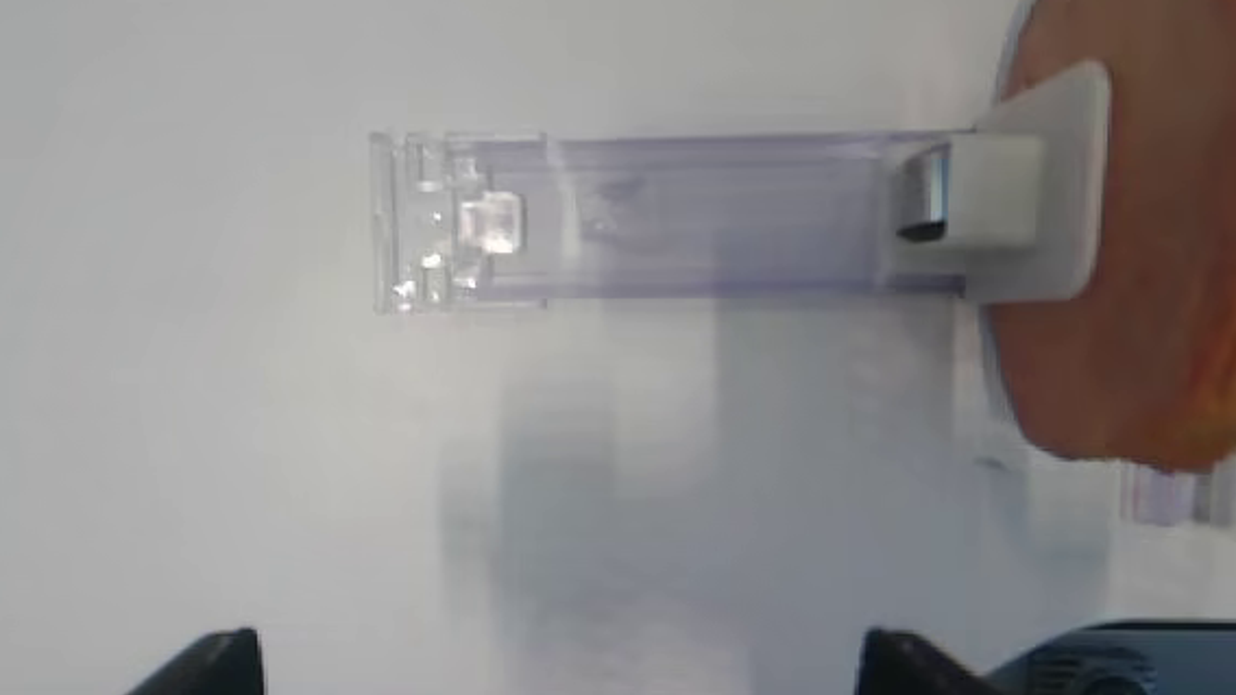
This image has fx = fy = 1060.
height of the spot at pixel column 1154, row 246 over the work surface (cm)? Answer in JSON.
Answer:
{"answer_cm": 7.7}
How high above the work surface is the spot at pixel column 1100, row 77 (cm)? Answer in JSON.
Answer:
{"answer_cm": 6.1}
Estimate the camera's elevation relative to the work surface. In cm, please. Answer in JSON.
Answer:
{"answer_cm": 23.7}
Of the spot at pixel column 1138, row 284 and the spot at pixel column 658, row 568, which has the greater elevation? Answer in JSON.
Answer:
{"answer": "spot at pixel column 1138, row 284"}
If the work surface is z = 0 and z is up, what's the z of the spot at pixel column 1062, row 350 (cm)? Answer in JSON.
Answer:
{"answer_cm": 5.1}
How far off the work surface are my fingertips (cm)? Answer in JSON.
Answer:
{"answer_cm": 12.0}
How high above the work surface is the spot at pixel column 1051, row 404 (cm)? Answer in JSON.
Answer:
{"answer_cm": 4.8}
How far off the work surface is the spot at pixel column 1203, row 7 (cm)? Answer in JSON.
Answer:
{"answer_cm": 8.5}
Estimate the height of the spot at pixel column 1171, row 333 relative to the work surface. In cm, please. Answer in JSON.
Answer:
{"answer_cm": 8.2}
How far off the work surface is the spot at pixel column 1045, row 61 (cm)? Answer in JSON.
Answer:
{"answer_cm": 3.9}
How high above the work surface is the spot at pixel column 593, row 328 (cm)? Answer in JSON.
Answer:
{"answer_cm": 0.0}
